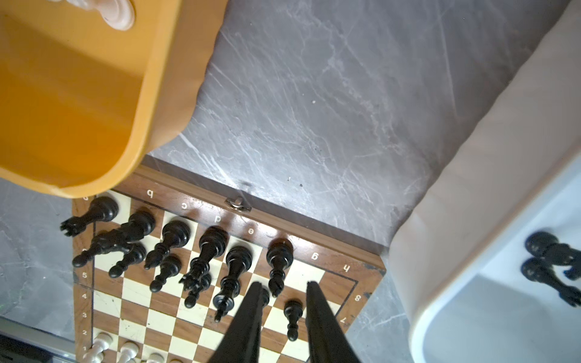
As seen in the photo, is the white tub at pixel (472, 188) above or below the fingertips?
Above.
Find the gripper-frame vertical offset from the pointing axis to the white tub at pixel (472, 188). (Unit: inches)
Up: 1.4 inches.
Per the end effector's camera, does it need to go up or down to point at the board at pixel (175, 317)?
Down.
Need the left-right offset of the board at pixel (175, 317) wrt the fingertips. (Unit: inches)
Left: 3.8 inches.
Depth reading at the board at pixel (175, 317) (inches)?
About 7.3 inches.
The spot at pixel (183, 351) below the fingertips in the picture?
Yes.
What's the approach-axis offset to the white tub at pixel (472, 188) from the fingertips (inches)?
About 1.1 inches.
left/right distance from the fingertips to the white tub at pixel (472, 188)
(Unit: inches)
Right: 3.9 inches.
